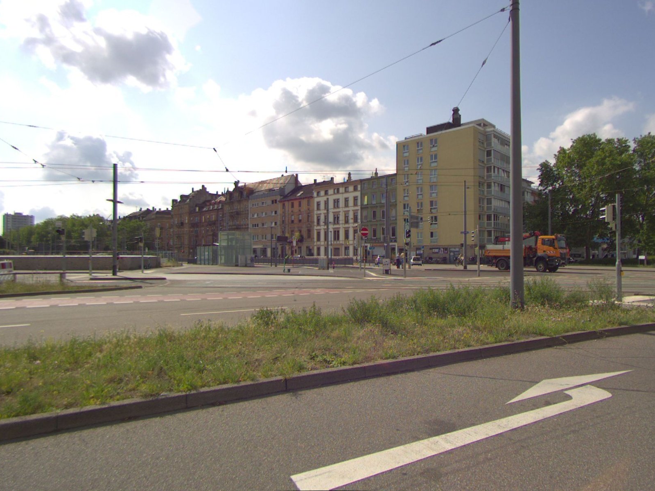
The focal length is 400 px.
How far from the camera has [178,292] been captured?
14.3 meters

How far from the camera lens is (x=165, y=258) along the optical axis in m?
56.3

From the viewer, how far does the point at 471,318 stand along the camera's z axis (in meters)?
7.80

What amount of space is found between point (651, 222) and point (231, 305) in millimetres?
77670

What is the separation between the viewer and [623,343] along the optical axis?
6542 millimetres

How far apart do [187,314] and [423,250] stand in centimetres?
6794

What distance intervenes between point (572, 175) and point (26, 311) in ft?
251

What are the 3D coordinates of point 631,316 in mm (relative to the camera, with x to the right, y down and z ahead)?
(6109, 1381, 8074)

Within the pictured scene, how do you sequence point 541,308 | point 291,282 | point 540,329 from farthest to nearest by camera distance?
point 291,282, point 541,308, point 540,329

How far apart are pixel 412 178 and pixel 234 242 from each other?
3960 centimetres

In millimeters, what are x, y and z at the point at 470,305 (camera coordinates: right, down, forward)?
(3136, 1272, 8796)

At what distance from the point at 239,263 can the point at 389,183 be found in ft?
133

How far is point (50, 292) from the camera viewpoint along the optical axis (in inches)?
535

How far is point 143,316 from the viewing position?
9.25m

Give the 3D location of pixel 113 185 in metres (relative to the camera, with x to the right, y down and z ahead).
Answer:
(-14.12, -3.77, 26.64)

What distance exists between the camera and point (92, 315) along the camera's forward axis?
357 inches

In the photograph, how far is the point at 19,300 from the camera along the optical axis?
37.8 ft

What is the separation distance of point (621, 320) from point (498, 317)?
106 inches

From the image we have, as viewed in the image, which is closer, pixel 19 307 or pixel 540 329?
pixel 540 329

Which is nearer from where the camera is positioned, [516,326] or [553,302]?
[516,326]

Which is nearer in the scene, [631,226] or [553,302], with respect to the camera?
[553,302]

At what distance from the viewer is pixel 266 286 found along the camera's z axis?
17.5 m

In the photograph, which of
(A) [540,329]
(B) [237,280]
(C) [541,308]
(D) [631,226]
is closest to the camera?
(A) [540,329]
